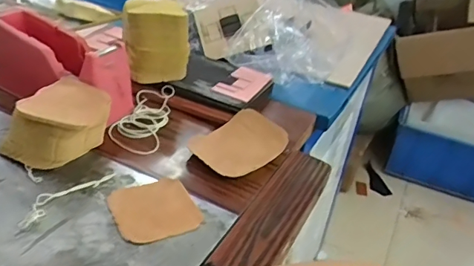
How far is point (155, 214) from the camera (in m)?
0.471
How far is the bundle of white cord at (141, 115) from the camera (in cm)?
61.5
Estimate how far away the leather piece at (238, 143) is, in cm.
58.1
